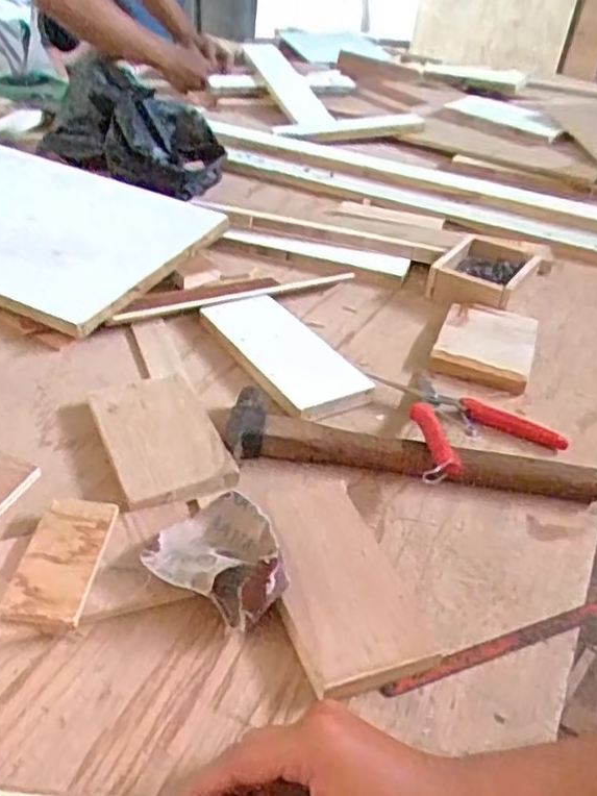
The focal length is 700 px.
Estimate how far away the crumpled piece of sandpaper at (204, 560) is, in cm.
46.6
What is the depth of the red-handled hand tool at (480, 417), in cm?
61.8
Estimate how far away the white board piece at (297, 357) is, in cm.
70.1
